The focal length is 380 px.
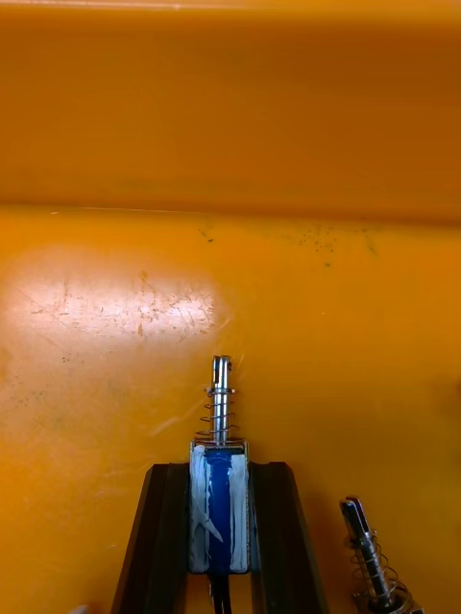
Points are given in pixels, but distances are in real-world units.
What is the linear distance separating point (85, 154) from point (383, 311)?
97mm

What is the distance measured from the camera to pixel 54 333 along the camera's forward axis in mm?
116

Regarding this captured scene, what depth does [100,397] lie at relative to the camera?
0.366 feet

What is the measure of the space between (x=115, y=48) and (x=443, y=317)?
0.11 m

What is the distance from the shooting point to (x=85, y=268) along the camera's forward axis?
121mm

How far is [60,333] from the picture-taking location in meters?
0.12

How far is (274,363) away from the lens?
0.369 ft

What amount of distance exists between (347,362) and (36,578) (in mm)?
105

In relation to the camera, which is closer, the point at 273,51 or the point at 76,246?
the point at 273,51

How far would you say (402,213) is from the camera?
0.12 metres

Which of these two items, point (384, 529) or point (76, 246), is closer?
point (384, 529)

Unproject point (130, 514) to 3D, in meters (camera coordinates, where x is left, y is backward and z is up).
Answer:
(0.025, -0.104, -0.060)

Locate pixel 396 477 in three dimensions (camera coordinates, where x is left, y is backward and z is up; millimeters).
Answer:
(-49, -104, -50)

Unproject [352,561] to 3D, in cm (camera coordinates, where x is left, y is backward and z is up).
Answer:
(-3.5, -9.9, -7.0)

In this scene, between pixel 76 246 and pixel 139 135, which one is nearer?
pixel 139 135

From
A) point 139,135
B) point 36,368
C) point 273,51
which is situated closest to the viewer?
point 273,51

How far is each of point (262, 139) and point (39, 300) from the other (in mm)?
83

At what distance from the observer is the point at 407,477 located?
0.10m

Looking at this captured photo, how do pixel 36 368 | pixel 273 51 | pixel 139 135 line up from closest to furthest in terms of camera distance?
pixel 273 51 < pixel 139 135 < pixel 36 368

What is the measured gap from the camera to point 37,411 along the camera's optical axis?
111mm

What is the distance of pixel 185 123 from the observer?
0.09m

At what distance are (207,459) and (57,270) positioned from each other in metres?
0.07

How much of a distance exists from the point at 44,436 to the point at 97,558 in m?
0.04
